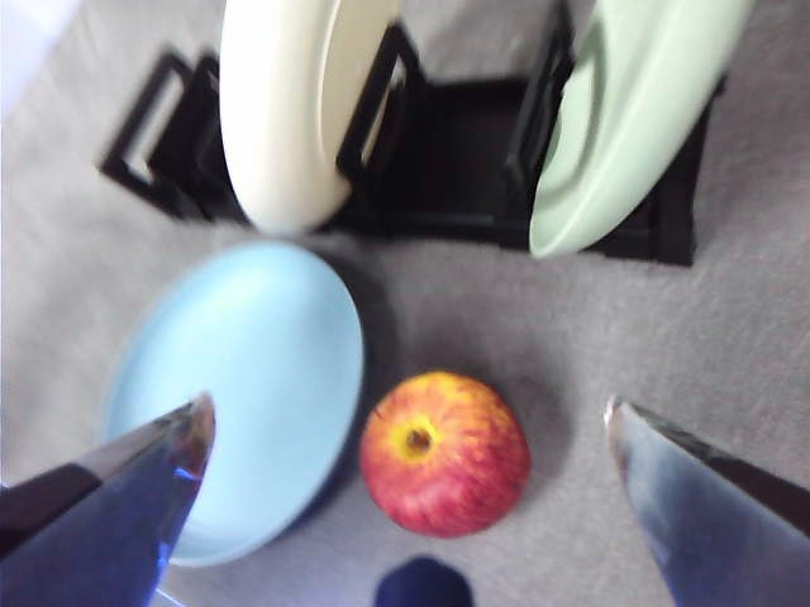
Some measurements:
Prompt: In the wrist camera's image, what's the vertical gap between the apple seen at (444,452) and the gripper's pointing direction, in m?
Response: Down by 0.069 metres.

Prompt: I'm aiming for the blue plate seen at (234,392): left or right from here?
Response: Left.

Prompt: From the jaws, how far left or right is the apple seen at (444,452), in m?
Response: Right by 0.012 metres.

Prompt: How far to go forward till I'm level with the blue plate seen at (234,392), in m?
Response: 0.212 metres.

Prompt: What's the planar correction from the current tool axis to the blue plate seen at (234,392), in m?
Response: Left by 0.117 metres, down by 0.119 metres.

